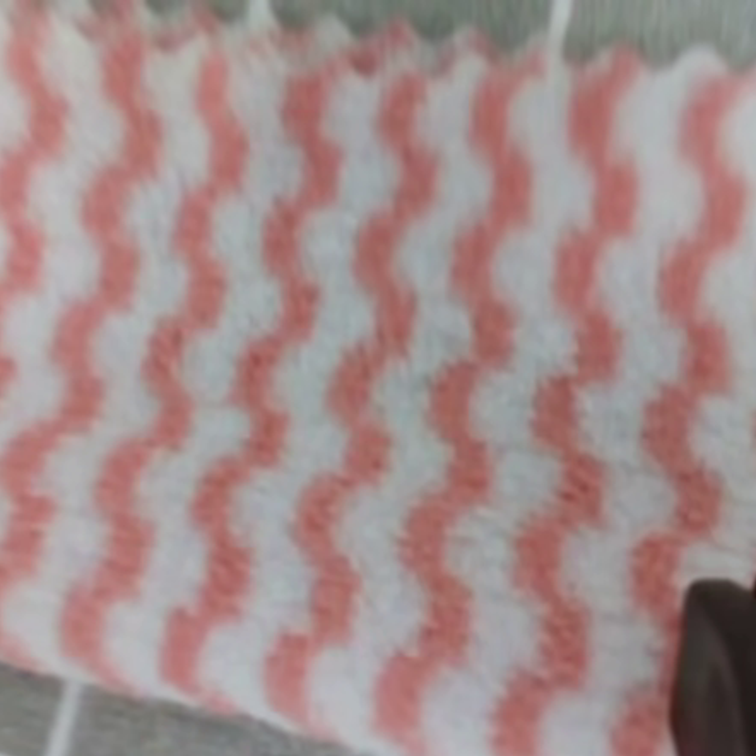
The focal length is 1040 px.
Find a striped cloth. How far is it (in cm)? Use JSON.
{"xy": [327, 377], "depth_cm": 16.0}
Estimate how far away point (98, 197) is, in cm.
16.9
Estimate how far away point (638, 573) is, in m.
0.15
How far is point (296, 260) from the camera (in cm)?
16.3
